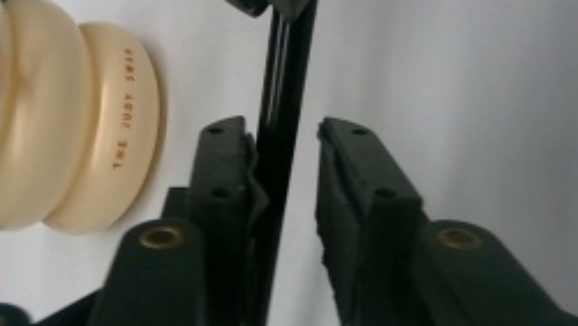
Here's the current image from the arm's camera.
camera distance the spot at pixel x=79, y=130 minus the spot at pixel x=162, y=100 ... -1.5 inches
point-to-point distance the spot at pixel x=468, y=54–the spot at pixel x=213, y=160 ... 2.9 inches
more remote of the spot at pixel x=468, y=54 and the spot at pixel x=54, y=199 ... the spot at pixel x=54, y=199
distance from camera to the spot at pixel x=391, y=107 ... 5.6 inches
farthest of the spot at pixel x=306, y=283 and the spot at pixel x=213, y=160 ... the spot at pixel x=306, y=283
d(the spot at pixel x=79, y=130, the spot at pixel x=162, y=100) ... 1.9 inches
